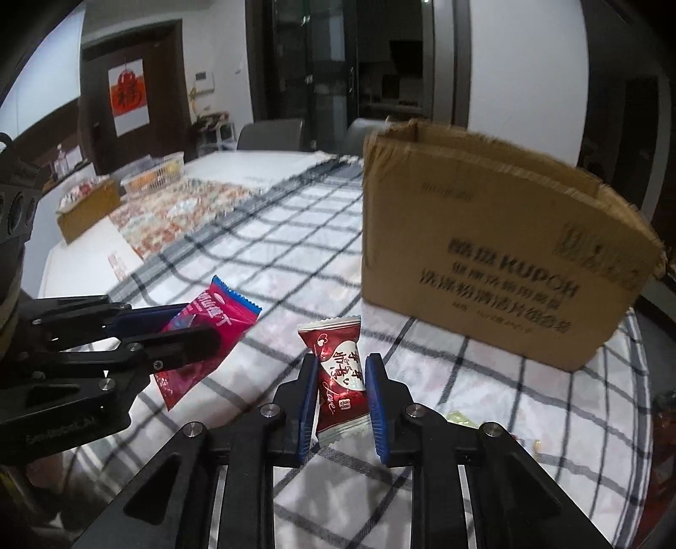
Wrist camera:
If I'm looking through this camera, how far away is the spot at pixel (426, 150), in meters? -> The depth is 0.133 meters.
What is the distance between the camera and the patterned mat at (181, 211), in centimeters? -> I'd say 47.2 centimeters.
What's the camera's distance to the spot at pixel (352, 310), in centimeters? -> 24.5 centimeters.
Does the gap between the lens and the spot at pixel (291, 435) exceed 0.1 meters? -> no
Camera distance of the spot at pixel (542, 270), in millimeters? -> 135 millimeters.
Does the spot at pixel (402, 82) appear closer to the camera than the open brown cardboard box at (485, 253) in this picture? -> no
